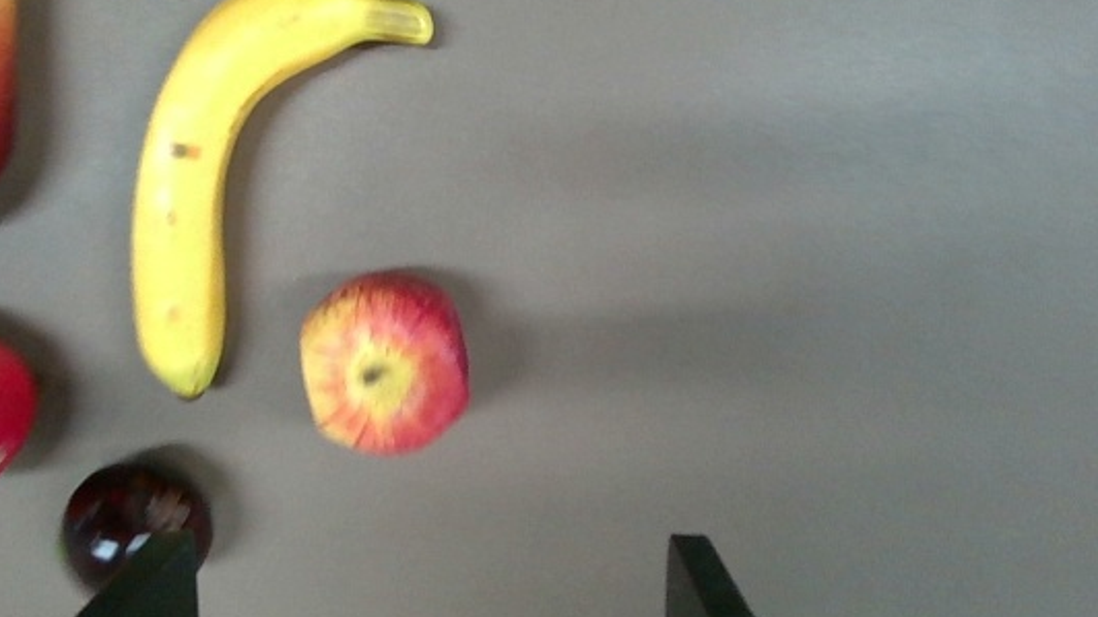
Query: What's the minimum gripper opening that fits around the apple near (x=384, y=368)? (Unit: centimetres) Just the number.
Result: 6.2
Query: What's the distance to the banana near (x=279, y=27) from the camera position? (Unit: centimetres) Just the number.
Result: 30.6
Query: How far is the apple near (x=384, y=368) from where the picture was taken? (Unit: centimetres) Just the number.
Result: 29.9
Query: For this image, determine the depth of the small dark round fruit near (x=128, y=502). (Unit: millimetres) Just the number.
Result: 324
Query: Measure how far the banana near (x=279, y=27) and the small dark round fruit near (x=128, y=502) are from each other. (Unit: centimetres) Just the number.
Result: 20.0
